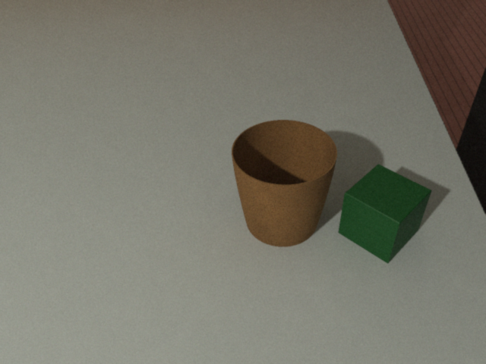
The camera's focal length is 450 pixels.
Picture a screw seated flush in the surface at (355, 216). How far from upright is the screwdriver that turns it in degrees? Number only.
90
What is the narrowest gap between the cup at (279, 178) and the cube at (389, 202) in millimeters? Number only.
15
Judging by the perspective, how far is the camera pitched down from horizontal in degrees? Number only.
42
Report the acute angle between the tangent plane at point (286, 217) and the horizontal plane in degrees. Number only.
83
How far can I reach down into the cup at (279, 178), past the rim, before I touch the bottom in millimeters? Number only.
89
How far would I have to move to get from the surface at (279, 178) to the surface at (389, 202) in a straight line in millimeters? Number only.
129
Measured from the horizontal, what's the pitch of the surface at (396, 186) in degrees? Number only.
0
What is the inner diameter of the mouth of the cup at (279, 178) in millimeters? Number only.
96
